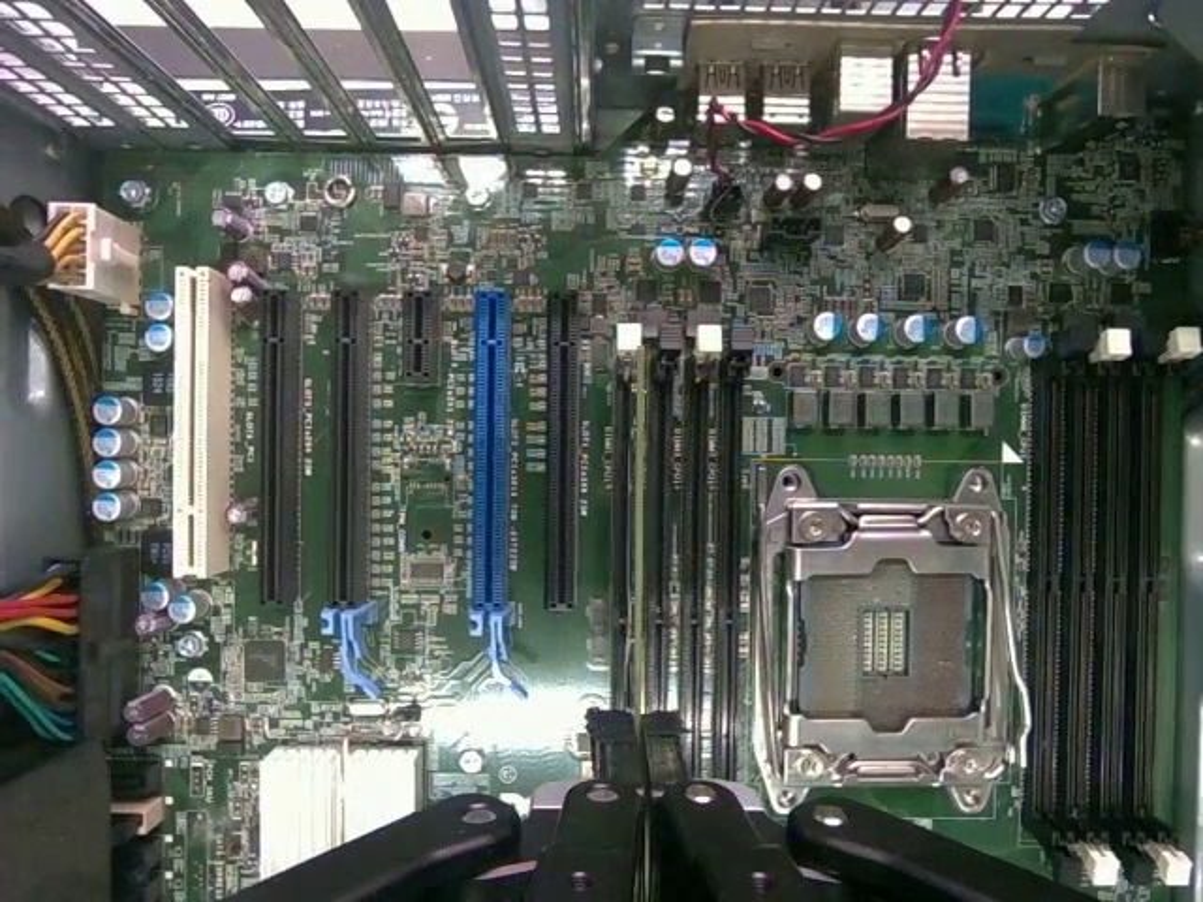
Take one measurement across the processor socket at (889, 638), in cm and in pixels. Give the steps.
True size ≈ 8.4 cm
Edges: (889, 501), (891, 785)
Apparent size = √((891 - 889)² + (785 - 501)²) = 284 px
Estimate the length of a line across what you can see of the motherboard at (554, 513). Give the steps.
True size ≈ 31.5 cm
Edges: (104, 516), (1175, 511)
Apparent size = √((1175 - 104)² + (516 - 511)²) = 1071 px
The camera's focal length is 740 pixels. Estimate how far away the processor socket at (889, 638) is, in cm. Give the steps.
Depth = focal length × true size / apparent size = 740 × 8.4 / 284 = 21.9 cm
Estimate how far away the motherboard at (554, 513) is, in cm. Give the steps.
Depth = focal length × true size / apparent size = 740 × 31.5 / 1071 = 21.8 cm
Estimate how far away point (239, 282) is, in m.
0.208
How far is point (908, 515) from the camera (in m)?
0.217
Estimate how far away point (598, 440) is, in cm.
21.9
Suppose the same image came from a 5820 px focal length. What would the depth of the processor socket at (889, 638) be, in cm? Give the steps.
Depth = focal length × true size / apparent size = 5820 × 8.4 / 284 = 172.1 cm
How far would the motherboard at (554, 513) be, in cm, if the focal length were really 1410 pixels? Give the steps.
Depth = focal length × true size / apparent size = 1410 × 31.5 / 1071 = 41.5 cm
